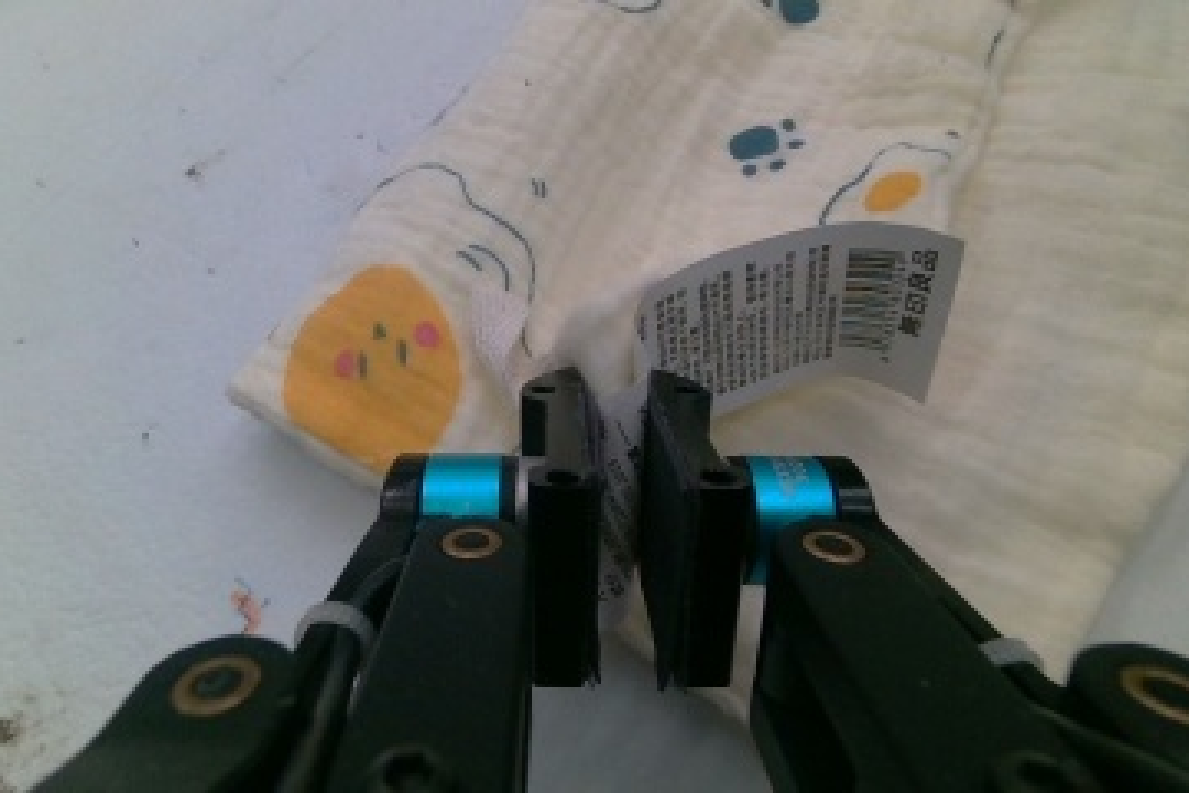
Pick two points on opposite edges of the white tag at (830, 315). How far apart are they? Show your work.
Physical span ≈ 4.4 cm
Opposite edges: (637, 328), (951, 307)
Span in the image = √((951 − 637)² + (328 − 307)²) = 315 px
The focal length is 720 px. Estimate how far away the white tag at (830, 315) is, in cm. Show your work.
Distance from the camera = focal length × physical span / span in the image = 720 × 4.4 / 315 = 10.1 cm
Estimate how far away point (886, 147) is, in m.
0.156
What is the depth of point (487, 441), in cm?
11.9
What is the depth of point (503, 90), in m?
0.162
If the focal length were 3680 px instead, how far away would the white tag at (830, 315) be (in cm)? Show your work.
Distance from the camera = focal length × physical span / span in the image = 3680 × 4.4 / 315 = 51.4 cm
